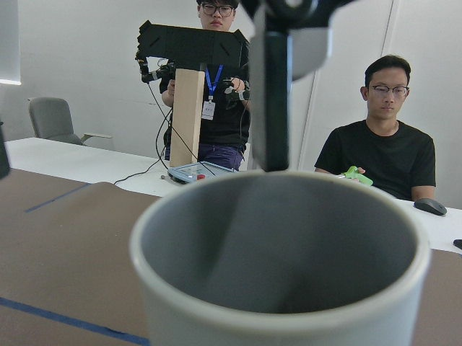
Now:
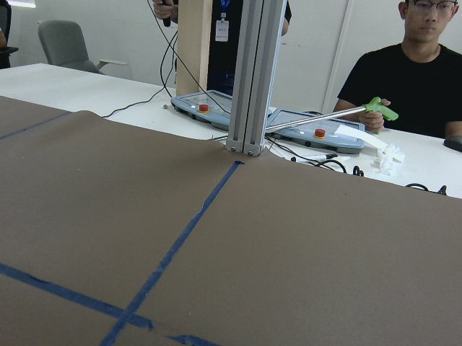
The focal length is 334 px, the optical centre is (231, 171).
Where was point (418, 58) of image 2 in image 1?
[381, 132]
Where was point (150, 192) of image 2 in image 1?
hidden
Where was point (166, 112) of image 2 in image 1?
[164, 182]
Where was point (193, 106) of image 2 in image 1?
[190, 176]
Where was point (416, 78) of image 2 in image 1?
[381, 149]
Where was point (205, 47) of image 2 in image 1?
[197, 124]
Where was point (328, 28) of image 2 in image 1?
[297, 106]
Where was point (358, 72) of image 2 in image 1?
[331, 144]
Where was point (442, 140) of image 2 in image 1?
[412, 203]
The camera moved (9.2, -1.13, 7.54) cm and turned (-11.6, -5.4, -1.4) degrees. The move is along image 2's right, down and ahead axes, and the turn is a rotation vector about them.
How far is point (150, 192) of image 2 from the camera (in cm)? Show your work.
Same point in image 1: hidden, so can't triangulate
Depth ≈ 47.5 cm
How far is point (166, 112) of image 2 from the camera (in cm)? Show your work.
Same point in image 1: (164, 182)
Lens distortion: small
With the camera's turn undone = (164, 182) rotated by (11.6, 5.4, 1.4) degrees = (196, 113)
Disparity in x = 196 - 166 = 30 px
Pixels from centre = 196 - 231 = -35 px
Depth = (focal length × move right - pixels from centre × move ahead) / disparity = (334 × 9.2 - (-35) × 7.54) / 30 = (3072.8 - (-263.9)) / 30 = 3336.7 / 30 = 111.2 cm
